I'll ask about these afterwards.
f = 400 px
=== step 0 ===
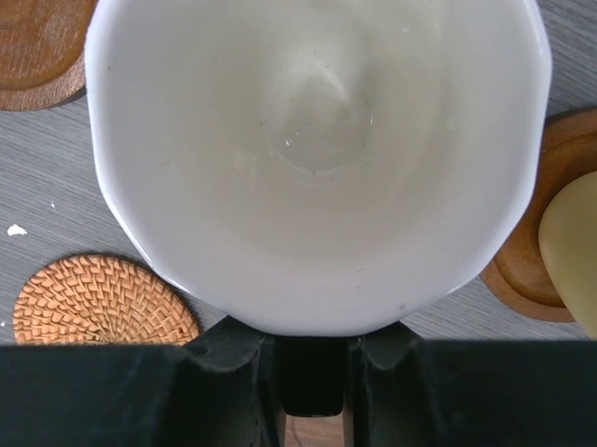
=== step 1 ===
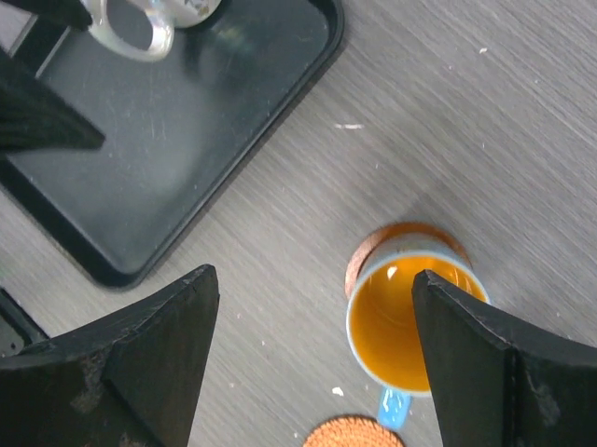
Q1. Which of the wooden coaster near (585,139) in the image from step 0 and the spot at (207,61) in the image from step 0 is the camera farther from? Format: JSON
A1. {"value": "wooden coaster near (585,139) in the image from step 0"}

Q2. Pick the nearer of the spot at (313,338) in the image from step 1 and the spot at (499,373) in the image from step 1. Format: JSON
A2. {"value": "spot at (499,373) in the image from step 1"}

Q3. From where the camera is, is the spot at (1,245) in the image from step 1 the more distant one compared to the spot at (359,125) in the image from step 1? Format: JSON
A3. {"value": true}

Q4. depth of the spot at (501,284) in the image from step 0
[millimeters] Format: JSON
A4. {"value_mm": 200}

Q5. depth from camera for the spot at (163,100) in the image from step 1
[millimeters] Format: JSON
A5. {"value_mm": 389}

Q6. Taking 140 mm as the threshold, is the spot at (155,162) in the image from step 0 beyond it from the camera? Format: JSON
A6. {"value": false}

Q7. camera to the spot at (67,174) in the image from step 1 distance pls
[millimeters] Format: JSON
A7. {"value_mm": 422}

